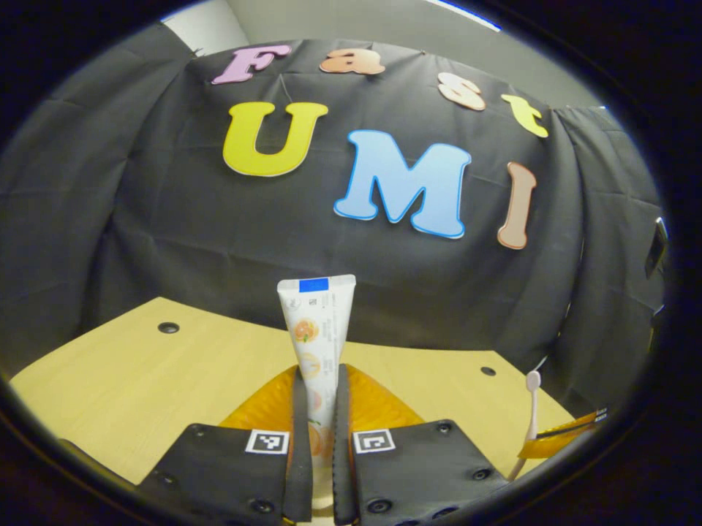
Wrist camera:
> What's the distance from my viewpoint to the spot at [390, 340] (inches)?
27.5 in
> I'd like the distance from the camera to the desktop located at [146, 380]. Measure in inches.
9.4 in
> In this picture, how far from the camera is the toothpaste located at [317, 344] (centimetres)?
9.7 cm
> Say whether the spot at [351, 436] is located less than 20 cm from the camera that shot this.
yes
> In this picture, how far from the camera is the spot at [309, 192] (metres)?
0.644 m
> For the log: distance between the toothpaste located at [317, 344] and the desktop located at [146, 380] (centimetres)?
41.3 cm
